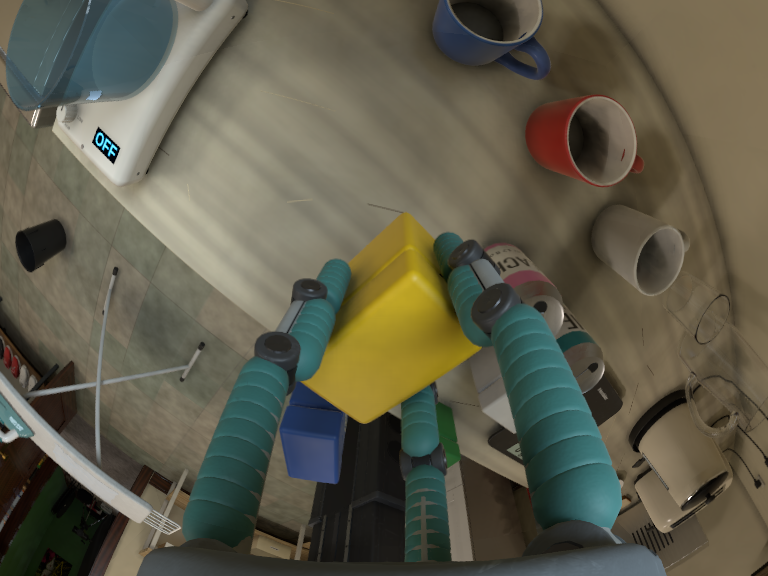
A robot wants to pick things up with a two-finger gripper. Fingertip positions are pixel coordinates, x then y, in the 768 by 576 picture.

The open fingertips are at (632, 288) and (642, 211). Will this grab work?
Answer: Yes

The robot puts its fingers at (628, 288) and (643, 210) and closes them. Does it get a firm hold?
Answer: Yes

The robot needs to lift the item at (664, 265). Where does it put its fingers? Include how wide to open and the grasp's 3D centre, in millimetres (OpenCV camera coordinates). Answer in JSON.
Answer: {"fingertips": [[626, 286], [660, 215]], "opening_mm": 90, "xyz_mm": [285, -40, 280]}

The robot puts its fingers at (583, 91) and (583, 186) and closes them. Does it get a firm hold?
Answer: Yes

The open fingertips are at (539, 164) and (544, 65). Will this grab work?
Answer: No

